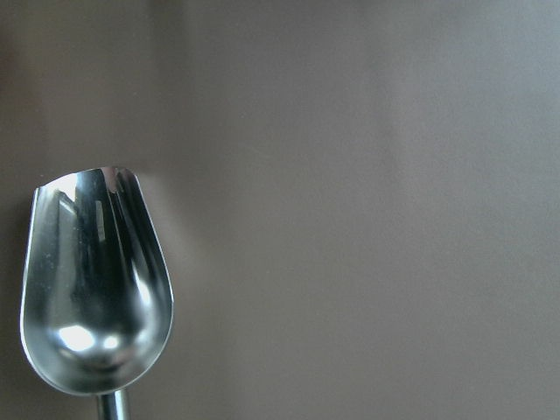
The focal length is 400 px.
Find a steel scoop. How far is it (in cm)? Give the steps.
Pixel: (95, 285)
Edge pixels: (90, 395), (108, 167)
Apparent size = √((108 - 90)² + (395 - 167)²) = 229 px
Physical size ≈ 14.5 cm
Distance = focal length × physical size / apparent size = 400 × 14.5 / 229 = 25.3 cm
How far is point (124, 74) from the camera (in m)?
0.29
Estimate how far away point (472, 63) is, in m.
0.29
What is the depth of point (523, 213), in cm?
29.2
